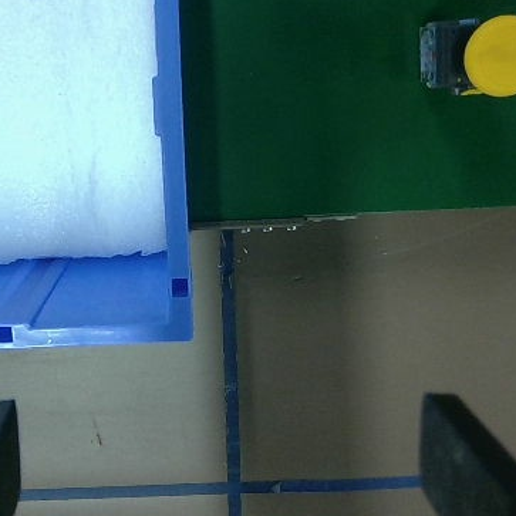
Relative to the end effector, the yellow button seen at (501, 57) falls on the right.
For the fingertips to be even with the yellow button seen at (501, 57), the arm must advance 0.181 m.
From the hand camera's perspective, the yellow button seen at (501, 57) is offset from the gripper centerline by 0.098 m up.
